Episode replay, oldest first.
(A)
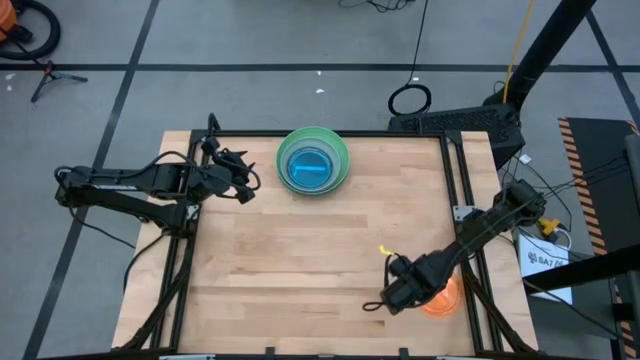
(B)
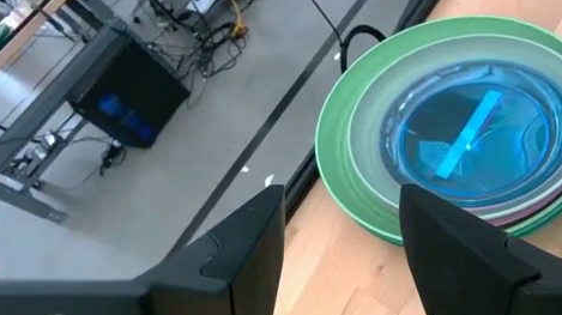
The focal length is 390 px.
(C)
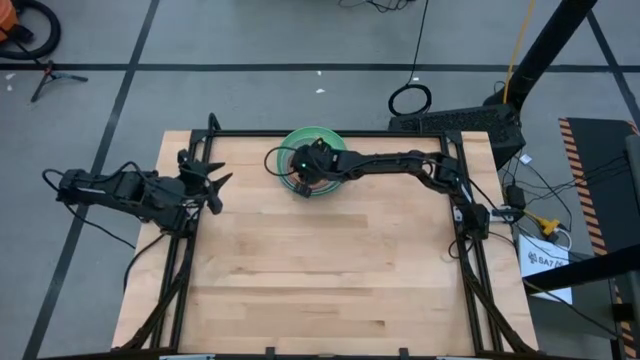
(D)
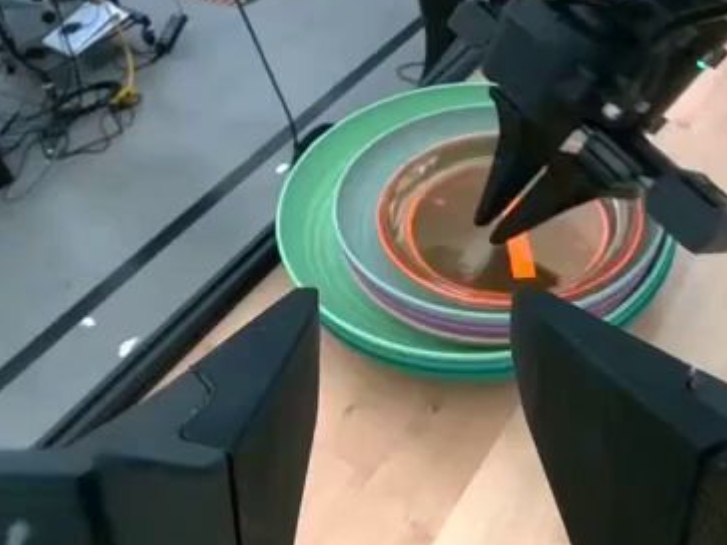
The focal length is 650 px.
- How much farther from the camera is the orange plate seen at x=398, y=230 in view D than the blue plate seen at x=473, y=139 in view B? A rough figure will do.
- 71 mm
